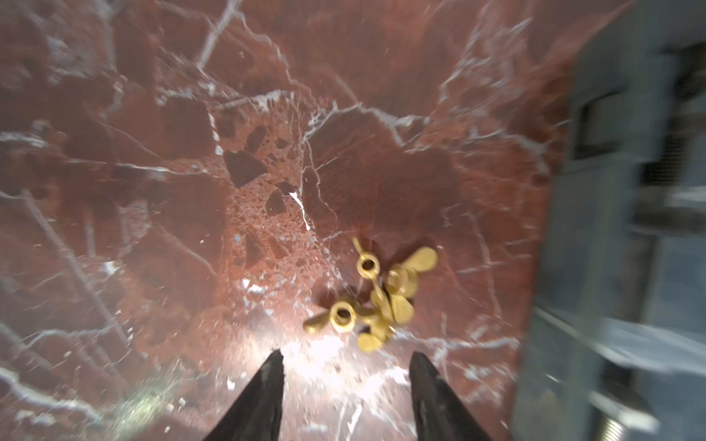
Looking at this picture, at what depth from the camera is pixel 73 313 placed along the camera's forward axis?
196 mm

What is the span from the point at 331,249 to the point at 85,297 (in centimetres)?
19.7

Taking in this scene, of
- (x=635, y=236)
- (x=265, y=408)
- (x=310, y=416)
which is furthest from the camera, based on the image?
(x=310, y=416)

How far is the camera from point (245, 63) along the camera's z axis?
6.69 inches

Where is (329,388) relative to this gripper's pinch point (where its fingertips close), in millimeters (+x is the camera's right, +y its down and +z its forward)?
(-9, 59, 81)

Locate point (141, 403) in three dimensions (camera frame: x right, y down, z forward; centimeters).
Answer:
(-15.8, 13.2, 19.4)

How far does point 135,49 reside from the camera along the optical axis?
17.8 cm

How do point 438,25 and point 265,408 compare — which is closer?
point 265,408

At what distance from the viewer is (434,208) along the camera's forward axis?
0.161 m

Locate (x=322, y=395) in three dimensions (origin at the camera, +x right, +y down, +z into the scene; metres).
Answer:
(-0.015, 0.114, 0.176)

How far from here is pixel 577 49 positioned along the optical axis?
0.147 metres

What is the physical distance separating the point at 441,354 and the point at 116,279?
0.242 metres

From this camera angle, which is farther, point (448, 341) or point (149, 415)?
point (149, 415)

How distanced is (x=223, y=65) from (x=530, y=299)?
248 mm

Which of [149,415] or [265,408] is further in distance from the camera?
[149,415]

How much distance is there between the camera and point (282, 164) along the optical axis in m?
0.171

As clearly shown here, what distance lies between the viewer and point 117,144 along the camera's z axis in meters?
0.184

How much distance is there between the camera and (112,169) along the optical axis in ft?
0.609

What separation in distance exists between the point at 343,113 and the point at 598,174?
137 mm

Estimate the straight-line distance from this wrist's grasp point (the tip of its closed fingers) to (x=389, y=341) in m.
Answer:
0.084

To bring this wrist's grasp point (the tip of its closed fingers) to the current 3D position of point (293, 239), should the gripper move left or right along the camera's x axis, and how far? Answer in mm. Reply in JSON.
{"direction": "left", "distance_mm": 34}

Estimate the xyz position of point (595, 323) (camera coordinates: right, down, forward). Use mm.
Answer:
(111, 42, 110)

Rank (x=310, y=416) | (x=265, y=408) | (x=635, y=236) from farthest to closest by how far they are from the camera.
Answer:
(x=310, y=416) > (x=635, y=236) > (x=265, y=408)

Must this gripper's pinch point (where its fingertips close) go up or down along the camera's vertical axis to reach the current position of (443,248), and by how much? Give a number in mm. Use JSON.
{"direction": "up", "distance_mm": 34}

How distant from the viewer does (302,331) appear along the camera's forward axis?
0.175 meters

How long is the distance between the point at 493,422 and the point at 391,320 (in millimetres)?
94

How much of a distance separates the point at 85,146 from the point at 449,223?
0.880 ft
